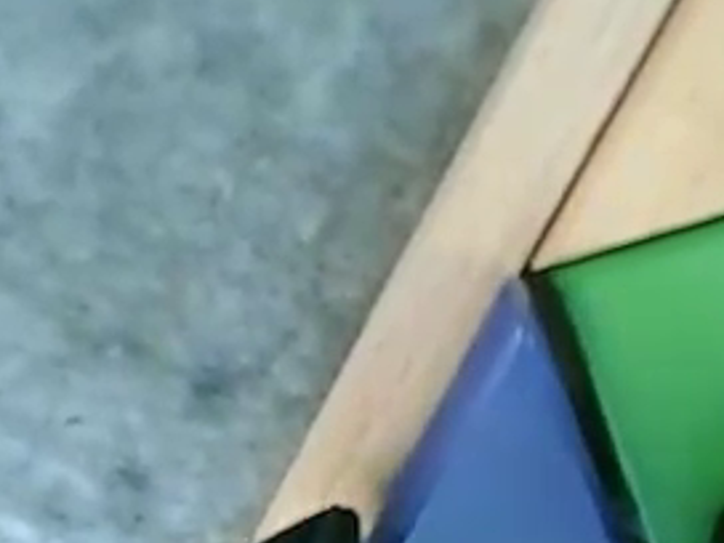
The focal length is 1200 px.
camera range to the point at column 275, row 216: 118 mm
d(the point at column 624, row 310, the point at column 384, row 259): 24 mm
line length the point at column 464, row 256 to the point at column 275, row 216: 19 mm
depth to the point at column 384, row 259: 118 mm
